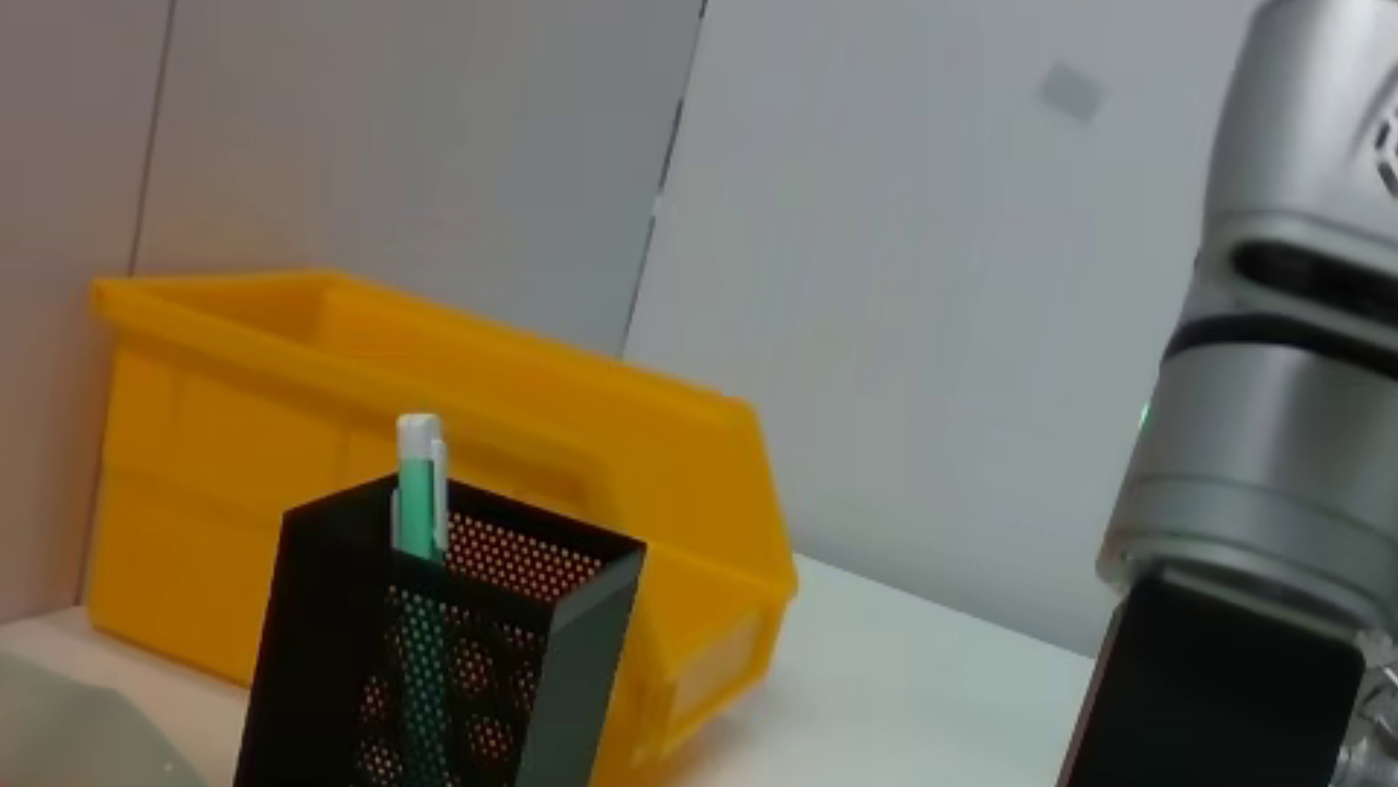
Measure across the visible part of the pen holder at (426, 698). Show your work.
Actual size ≈ 9.2 cm
Edge pixels: (252, 695), (586, 778)
Size in pixels = √((586 - 252)² + (778 - 695)²) = 344 px
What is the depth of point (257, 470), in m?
0.57
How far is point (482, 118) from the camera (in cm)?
77.5
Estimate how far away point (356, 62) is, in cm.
67.9
